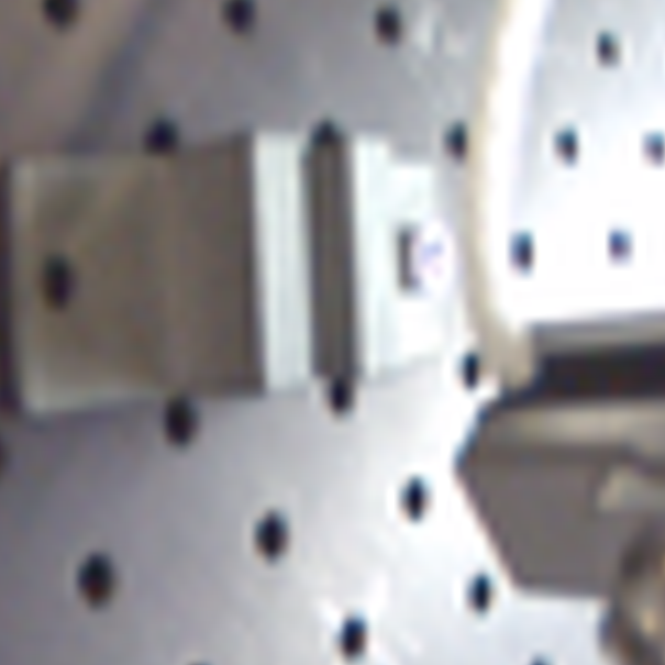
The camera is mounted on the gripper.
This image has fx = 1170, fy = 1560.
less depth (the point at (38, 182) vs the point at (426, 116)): The point at (38, 182).
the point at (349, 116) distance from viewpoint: 22 centimetres.
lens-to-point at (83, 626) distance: 18 centimetres.
